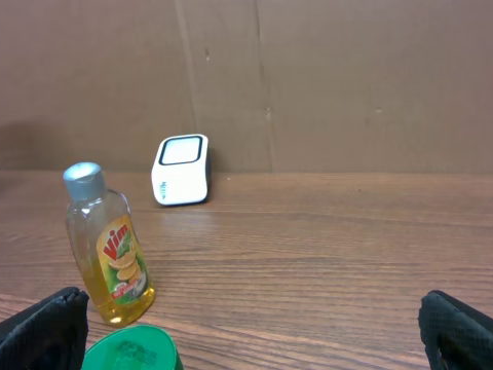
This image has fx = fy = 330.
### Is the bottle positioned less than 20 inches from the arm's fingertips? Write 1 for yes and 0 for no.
1

